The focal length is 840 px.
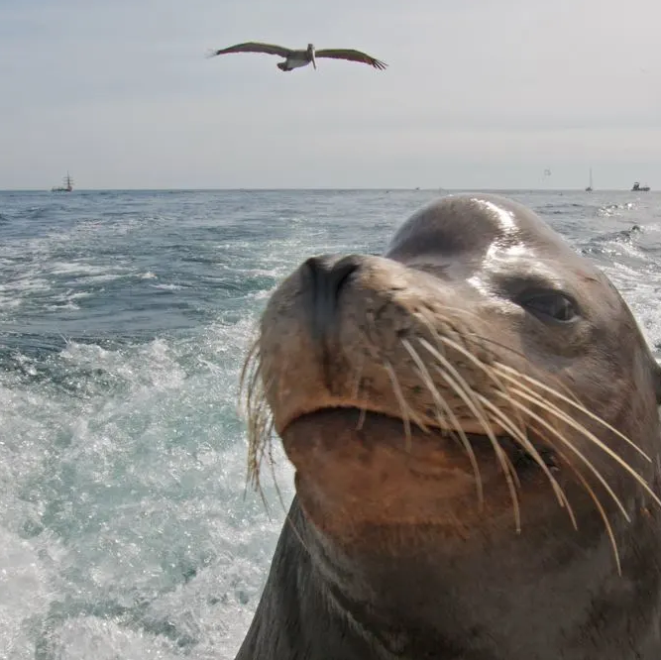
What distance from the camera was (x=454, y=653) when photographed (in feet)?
5.53

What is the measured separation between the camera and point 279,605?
2.05 meters

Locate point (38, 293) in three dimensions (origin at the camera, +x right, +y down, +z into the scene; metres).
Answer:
(-4.18, -0.52, 12.09)

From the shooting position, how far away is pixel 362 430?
144cm

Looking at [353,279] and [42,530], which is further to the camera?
[42,530]

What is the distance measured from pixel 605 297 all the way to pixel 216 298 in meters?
9.69

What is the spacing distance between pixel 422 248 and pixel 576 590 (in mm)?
858

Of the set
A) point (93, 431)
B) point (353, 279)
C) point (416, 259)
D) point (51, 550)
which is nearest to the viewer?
point (353, 279)

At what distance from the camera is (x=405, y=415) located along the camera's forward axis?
138 centimetres

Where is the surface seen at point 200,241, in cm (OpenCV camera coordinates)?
(-311, -213, 2021)

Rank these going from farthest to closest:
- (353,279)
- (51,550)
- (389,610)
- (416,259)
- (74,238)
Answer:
(74,238) → (51,550) → (416,259) → (389,610) → (353,279)

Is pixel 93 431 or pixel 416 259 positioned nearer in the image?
pixel 416 259

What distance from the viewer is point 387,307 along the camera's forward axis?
1430 millimetres

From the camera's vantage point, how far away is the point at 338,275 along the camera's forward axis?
144 centimetres

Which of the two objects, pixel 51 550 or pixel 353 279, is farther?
pixel 51 550

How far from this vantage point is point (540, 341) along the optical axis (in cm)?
174

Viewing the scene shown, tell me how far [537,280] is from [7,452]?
185 inches

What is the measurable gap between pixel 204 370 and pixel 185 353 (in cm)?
70

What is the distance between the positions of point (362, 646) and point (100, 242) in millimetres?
19791

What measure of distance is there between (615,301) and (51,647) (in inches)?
114

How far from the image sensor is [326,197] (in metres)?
72.3

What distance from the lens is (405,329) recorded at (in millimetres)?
1433

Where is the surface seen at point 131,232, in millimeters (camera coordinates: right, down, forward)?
(-5626, -2756, 23848)
